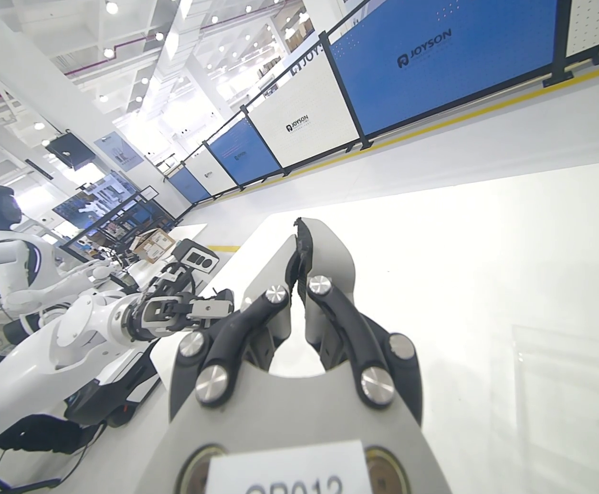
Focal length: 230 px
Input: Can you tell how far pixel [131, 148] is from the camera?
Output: 449 cm
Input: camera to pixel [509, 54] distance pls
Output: 142 cm
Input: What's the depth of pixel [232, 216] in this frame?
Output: 323 cm
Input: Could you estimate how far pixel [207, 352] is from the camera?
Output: 7 cm
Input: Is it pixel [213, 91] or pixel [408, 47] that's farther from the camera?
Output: Pixel [213, 91]
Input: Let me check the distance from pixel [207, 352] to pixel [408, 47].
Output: 243 cm
